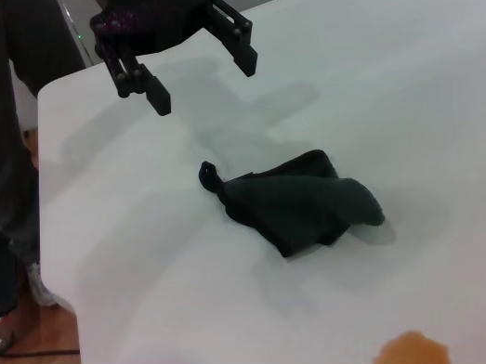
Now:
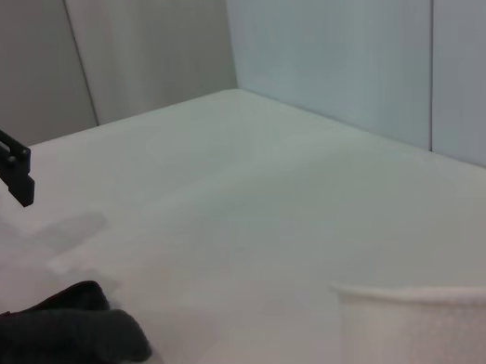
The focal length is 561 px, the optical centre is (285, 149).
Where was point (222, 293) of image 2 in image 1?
[437, 168]
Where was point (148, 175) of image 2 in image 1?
[345, 47]
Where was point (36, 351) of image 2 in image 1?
[284, 208]
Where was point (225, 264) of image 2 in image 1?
[436, 139]
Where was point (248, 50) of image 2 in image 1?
out of view
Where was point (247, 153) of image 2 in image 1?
[445, 23]
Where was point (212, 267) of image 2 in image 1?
[423, 142]
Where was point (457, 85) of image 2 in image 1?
out of view
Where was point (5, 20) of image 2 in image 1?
out of view
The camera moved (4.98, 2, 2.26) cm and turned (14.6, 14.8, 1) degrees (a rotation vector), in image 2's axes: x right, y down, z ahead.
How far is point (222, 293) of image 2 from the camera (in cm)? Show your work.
In image 1: (437, 168)
Lens distortion: small
With the camera's turn undone = (437, 168) rotated by (-14.6, -14.8, -1) degrees = (292, 312)
Parallax in x = 292 - 222 = 70 px
Pixels from centre = 292 - 285 = 7 px
Depth = (focal length * move right - pixels from centre * move ahead) / parallax = (561 * 4.98 - 7 * 2.26) / 70 = (2793.78 - 15.82) / 70 = 2777.96 / 70 = 39.7 cm
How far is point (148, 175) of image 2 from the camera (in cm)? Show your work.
In image 1: (345, 47)
Lens distortion: small
With the camera's turn undone = (345, 47) rotated by (-14.6, -14.8, -1) degrees = (198, 192)
Parallax in x = 198 - 148 = 50 px
Pixels from centre = 198 - 285 = -87 px
Depth = (focal length * move right - pixels from centre * move ahead) / parallax = (561 * 4.98 - (-87) * 2.26) / 50 = (2793.78 - (-196.62)) / 50 = 2990.4 / 50 = 59.8 cm
